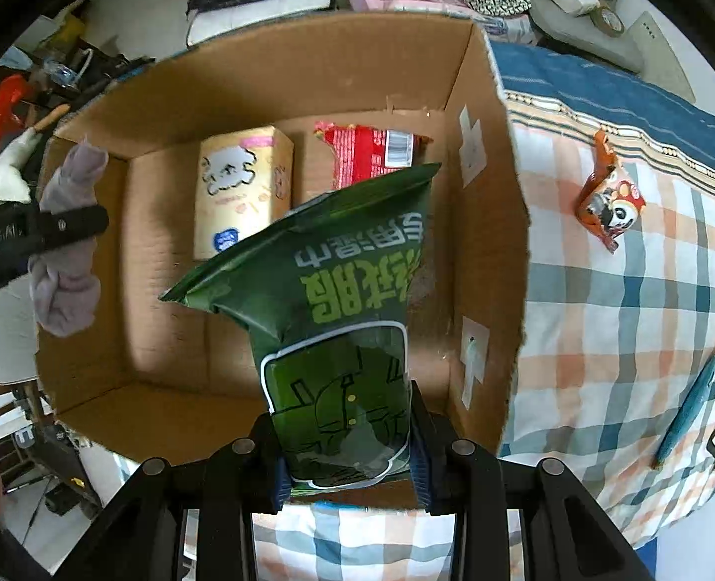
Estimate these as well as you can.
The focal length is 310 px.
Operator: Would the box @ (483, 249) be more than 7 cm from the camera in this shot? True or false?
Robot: True.
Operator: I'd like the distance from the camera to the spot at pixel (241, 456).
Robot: Approximately 6.9 cm.
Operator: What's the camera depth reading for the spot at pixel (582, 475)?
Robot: Approximately 20.8 cm.
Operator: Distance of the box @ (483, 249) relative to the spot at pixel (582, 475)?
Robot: Approximately 27.0 cm.
